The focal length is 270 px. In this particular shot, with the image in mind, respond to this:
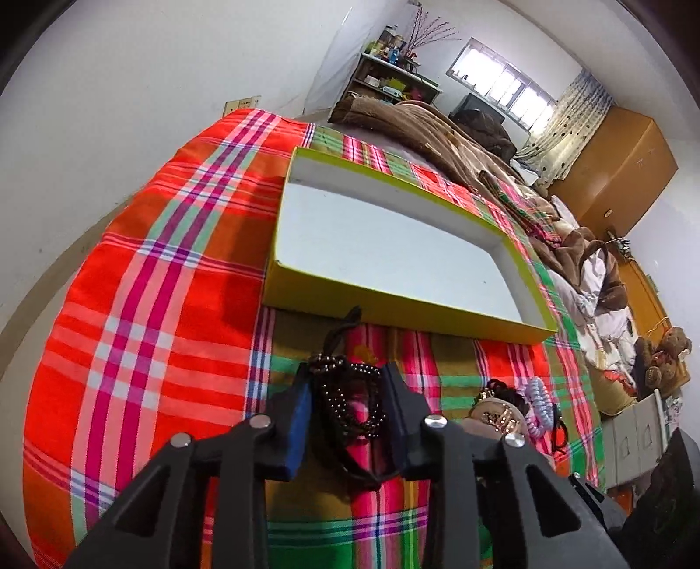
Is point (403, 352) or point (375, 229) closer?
point (403, 352)

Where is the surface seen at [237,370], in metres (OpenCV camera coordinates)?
(-0.052, 0.033, 0.119)

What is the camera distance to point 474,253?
0.940ft

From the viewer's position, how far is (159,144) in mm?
595

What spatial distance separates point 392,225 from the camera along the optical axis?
0.798 feet

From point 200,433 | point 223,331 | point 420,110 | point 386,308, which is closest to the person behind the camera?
point 200,433

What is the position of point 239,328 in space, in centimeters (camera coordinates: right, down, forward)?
(-5.5, 1.4, 13.0)

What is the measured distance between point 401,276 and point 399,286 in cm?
1.2

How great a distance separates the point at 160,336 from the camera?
0.358 feet

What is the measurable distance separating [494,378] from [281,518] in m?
0.17

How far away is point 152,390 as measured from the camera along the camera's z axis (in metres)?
0.09

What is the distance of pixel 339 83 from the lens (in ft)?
5.12

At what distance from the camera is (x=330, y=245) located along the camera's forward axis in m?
0.19

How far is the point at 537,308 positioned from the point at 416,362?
188 mm

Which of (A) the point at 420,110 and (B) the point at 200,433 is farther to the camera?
(A) the point at 420,110

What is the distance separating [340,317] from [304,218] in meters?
0.09

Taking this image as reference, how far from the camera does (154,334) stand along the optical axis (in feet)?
0.35
